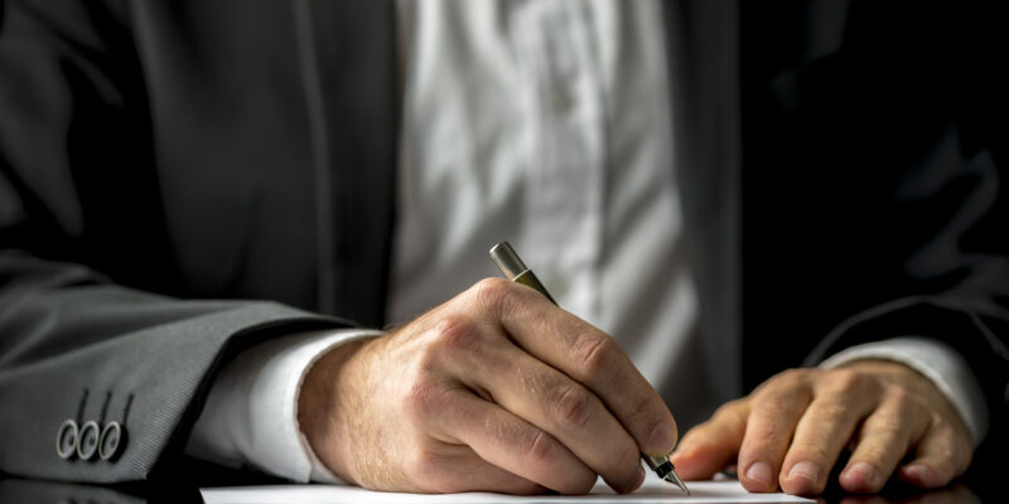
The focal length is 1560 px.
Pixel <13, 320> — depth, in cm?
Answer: Roughly 76.7 cm.
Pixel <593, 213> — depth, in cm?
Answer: Roughly 91.5 cm.
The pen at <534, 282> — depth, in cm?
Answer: Roughly 62.4 cm.
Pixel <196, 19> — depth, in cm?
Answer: Roughly 90.4 cm.
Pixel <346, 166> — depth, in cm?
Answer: Roughly 87.9 cm.
